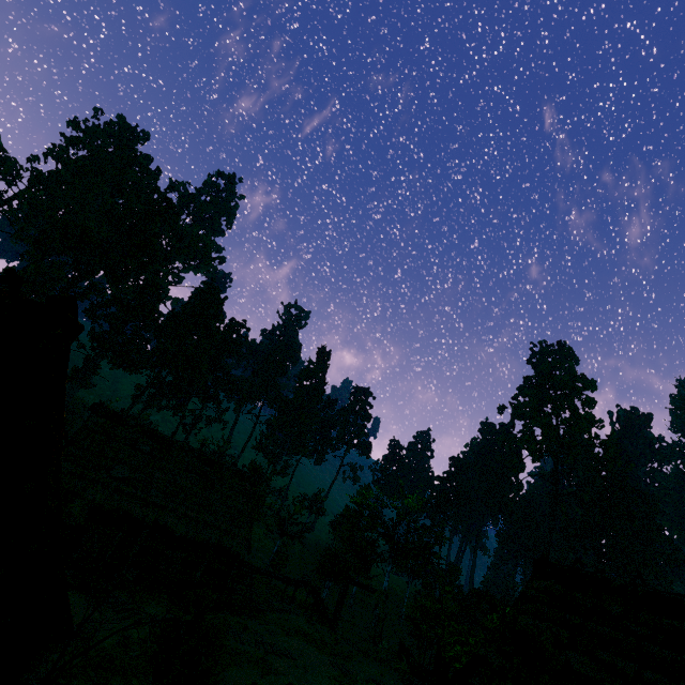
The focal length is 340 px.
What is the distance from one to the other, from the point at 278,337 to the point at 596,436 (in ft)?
202

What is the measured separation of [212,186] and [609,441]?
294 ft

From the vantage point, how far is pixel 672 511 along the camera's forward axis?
241 feet

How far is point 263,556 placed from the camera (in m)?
44.6

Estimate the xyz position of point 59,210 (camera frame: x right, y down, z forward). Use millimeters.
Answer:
(-42955, -20057, 51969)

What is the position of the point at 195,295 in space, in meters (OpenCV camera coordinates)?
(-22.18, -7.02, 51.62)

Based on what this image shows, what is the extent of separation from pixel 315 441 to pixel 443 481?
26.4 metres

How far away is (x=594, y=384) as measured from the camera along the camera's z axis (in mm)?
62031

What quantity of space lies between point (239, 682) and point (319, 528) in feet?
208

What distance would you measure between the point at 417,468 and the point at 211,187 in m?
77.3

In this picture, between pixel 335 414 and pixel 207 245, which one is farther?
pixel 335 414

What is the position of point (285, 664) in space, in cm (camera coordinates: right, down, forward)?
(-280, 1570, 1672)

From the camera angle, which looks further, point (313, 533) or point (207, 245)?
point (313, 533)

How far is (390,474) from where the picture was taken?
245 feet

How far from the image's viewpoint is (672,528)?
249 ft

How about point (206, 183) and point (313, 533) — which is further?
point (206, 183)

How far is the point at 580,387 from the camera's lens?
202 ft

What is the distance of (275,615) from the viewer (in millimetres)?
22922

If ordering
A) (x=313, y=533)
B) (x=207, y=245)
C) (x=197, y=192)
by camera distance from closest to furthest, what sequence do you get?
(x=207, y=245), (x=313, y=533), (x=197, y=192)

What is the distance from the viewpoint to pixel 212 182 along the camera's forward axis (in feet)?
244

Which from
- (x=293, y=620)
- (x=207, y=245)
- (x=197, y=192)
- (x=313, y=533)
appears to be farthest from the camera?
(x=197, y=192)

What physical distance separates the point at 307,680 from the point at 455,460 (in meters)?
64.8

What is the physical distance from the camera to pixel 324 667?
707 inches
